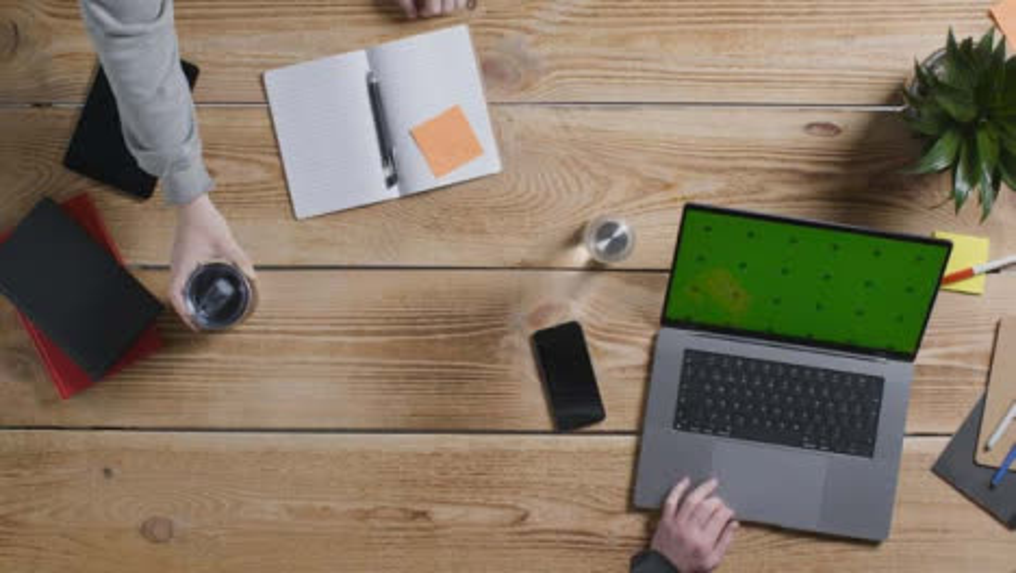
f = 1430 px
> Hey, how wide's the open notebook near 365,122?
about 0.29 m
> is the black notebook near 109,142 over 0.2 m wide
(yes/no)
no
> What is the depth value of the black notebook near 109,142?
about 1.96 m
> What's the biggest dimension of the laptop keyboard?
about 0.27 m
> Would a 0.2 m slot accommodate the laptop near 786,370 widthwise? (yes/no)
no
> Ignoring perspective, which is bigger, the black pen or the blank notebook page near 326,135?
the blank notebook page
